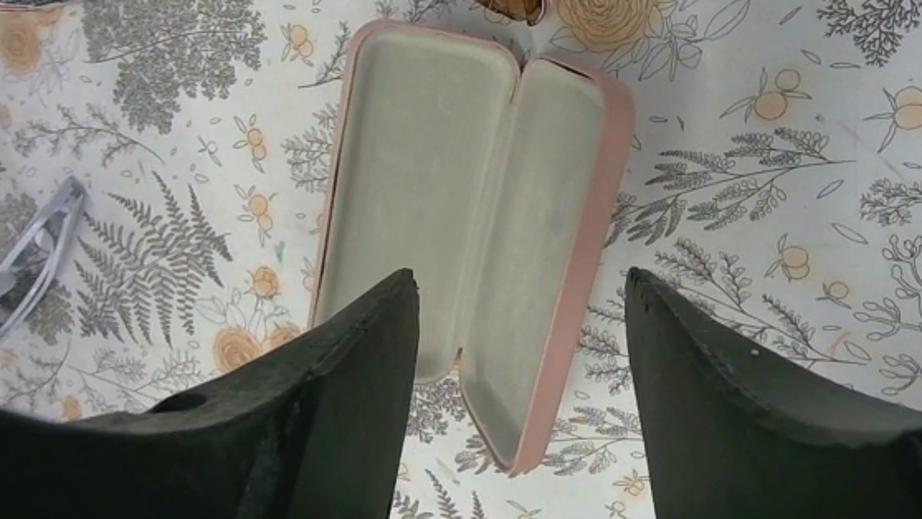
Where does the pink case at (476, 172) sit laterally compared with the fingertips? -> left: 1.9 cm
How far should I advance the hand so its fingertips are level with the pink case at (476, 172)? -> 11.4 cm
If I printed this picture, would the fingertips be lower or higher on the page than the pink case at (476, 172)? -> lower
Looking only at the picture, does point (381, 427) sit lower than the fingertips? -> yes
